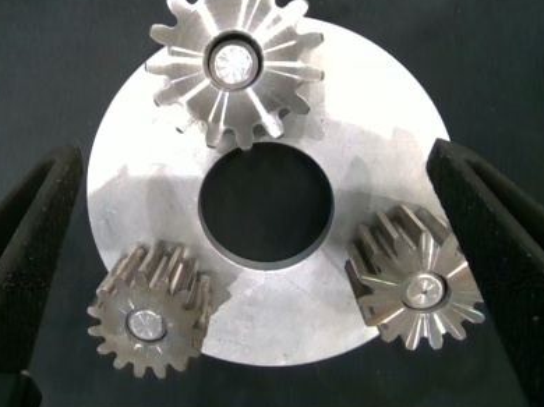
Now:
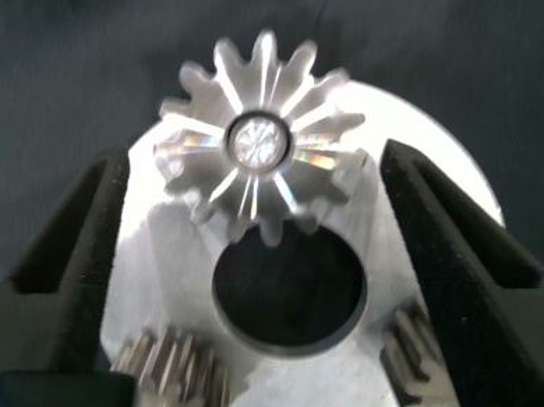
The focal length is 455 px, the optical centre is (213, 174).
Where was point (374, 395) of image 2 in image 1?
[340, 301]
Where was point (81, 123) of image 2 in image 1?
[83, 59]
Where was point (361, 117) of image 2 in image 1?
[320, 37]
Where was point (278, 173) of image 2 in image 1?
[250, 89]
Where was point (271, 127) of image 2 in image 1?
[245, 49]
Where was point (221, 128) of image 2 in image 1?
[200, 48]
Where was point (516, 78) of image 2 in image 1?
[466, 16]
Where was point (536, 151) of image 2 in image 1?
[483, 82]
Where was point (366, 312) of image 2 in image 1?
[333, 226]
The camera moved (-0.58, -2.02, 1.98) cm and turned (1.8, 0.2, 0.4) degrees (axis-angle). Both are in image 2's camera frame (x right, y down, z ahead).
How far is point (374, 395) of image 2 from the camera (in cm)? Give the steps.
Match in image 1: (340, 301)
Lens distortion: small
Corrected for the turn = (340, 301) rotated by (-1.8, -0.2, -0.4) degrees = (340, 316)
Disparity in y = 316 - 395 = -79 px
Pixels from centre = 316 - 174 = 142 px
Depth = (focal length * move down - pixels from centre * move ahead) / disparity = (455 * (-2.02) - 142 * 1.98) / (-79) = (-919.1 - 281.16) / (-79) = -1200.26 / (-79) = 15.2 cm
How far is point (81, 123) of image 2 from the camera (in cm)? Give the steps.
Match in image 1: (83, 59)
Lens distortion: small
Corrected for the turn = (83, 59) rotated by (-1.8, -0.2, -0.4) degrees = (81, 75)
Disparity in y = 75 - 123 = -48 px
Pixels from centre = 75 - 174 = -99 px
Depth = (focal length * move down - pixels from centre * move ahead) / disparity = (455 * (-2.02) - (-99) * 1.98) / (-48) = (-919.1 - (-196.02)) / (-48) = -723.08 / (-48) = 15.1 cm
